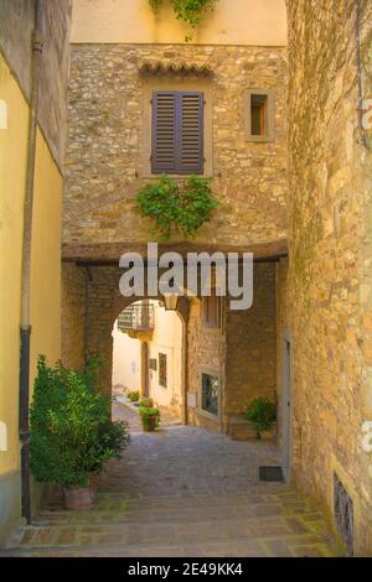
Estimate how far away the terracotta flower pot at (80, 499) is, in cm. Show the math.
Edge pixels: (63, 498), (94, 498)
Real span ≈ 29.1 cm
Span in the image = 94 - 63 = 31 px
Focal length ≈ 520 px
Depth = focal length * real span / span in the image = 520 * 29.1 / 31 = 488.1 cm
